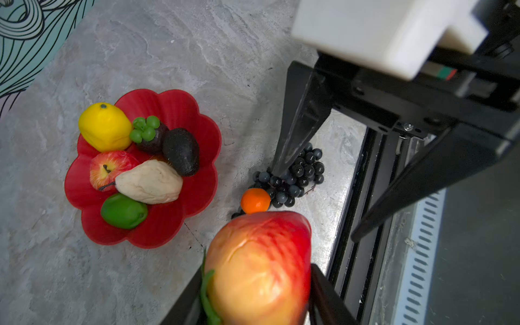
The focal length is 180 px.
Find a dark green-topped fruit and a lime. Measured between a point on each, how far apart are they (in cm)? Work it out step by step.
Dark green-topped fruit: at (146, 135), depth ≈ 29.3 cm
Lime: at (124, 210), depth ≈ 26.7 cm
Gap in the image plane ≈ 10.9 cm
Depth gap = 29.3 - 26.7 = 2.6 cm
Straight-line distance = √(gap in the image plane² + depth gap²) = √(10.9² + 2.6²) = 11.2 cm
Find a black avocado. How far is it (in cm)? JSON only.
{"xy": [182, 152], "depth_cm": 29.0}
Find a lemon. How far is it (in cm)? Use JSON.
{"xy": [104, 126], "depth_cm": 27.4}
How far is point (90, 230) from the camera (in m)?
0.270
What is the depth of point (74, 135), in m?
0.370
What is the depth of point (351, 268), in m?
0.286
